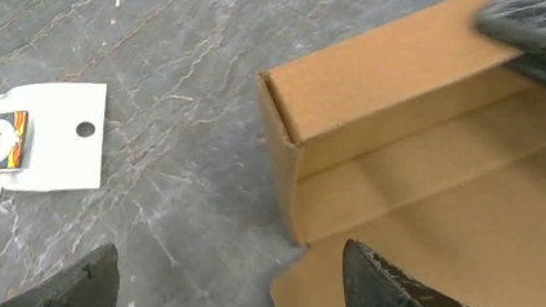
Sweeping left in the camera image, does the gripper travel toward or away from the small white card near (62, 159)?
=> toward
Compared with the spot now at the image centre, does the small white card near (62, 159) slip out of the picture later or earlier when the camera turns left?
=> later
